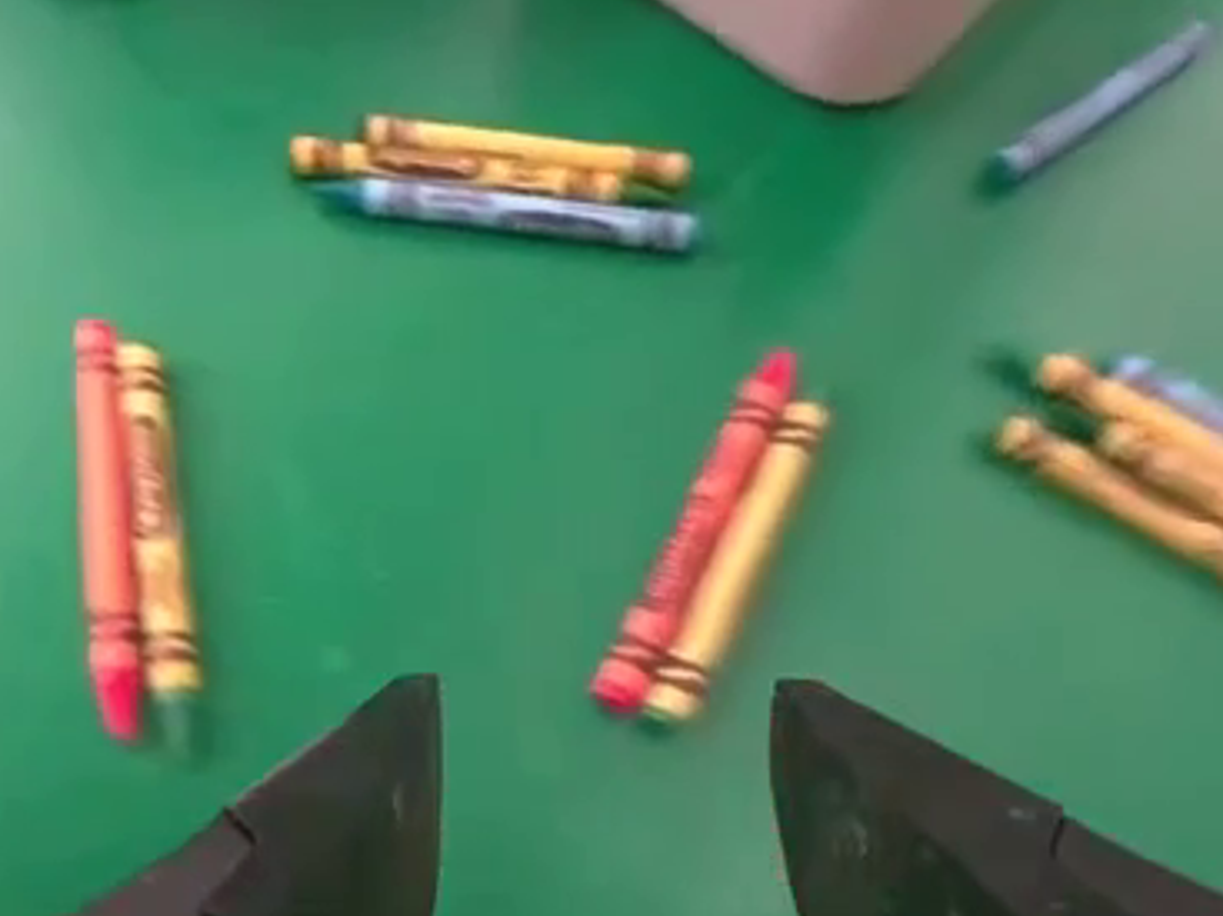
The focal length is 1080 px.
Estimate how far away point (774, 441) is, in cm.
23.3
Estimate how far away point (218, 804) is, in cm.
20.5
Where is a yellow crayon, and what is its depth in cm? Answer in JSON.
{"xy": [744, 547], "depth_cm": 22.2}
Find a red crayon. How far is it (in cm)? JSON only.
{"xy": [764, 391], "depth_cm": 23.6}
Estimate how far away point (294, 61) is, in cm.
27.3
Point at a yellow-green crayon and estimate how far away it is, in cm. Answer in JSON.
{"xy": [151, 458], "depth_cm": 22.4}
